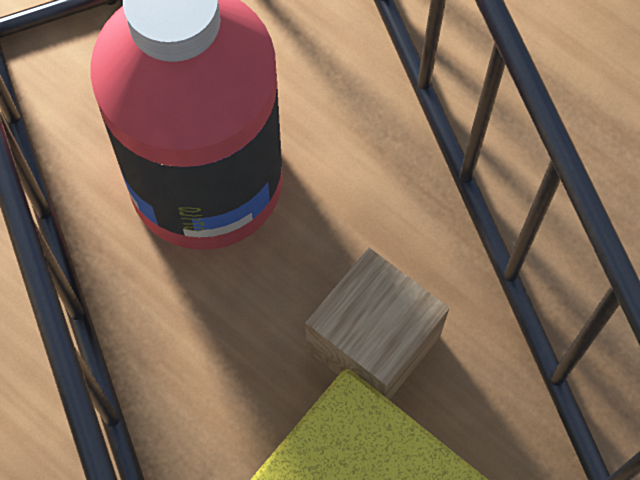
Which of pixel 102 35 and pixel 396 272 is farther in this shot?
pixel 396 272

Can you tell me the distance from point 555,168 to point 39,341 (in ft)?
0.744

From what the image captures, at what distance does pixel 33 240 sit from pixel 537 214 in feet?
0.566

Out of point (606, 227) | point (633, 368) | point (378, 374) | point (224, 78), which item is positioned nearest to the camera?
point (606, 227)

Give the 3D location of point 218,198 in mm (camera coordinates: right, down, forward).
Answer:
(-38, -15, 492)

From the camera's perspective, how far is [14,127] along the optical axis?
0.549m

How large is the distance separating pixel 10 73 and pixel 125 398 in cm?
15.4

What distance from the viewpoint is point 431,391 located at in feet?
1.708

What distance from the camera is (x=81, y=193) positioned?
549mm

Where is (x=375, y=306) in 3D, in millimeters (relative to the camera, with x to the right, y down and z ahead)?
(21, 25, 492)

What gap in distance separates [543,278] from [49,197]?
0.205 meters

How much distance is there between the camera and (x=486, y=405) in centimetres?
51.9

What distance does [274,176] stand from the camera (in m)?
0.520

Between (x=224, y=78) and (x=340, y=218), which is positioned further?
(x=340, y=218)

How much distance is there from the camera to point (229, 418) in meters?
0.516

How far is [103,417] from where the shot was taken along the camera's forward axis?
0.490 metres

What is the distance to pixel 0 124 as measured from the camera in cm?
41.6
